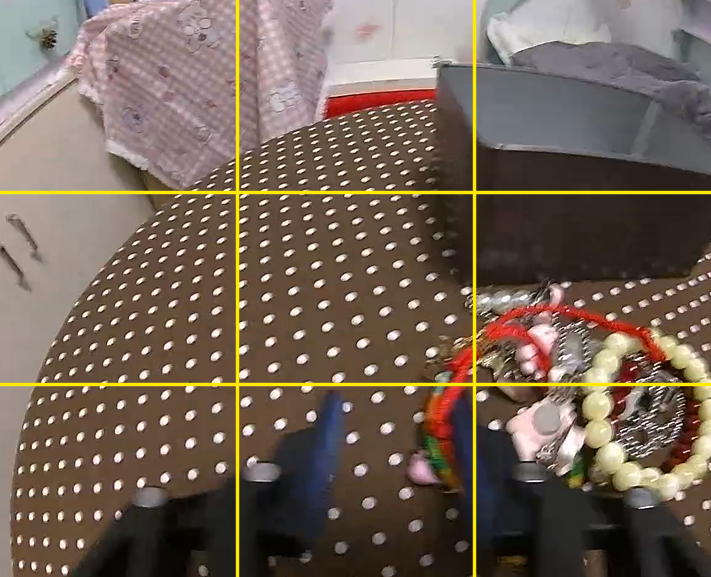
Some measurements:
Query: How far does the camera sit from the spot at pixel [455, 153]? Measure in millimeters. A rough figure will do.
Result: About 149 millimetres.
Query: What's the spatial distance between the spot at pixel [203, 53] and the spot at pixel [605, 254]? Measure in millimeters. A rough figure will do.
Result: That's roughly 884 millimetres.
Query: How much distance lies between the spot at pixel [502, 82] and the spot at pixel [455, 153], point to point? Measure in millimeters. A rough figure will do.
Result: About 65 millimetres apart.
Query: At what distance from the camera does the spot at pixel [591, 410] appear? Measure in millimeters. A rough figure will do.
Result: That's 98 millimetres.
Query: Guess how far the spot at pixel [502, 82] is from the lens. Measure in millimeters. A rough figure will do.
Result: I'd say 168 millimetres.
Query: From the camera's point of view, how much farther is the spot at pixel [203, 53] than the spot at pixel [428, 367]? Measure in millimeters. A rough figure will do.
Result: Approximately 557 millimetres.
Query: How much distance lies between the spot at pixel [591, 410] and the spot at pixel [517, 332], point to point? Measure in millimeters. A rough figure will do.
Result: 39 millimetres
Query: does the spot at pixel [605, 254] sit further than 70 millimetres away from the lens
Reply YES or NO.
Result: YES
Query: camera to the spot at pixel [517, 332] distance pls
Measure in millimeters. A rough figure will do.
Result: About 125 millimetres.
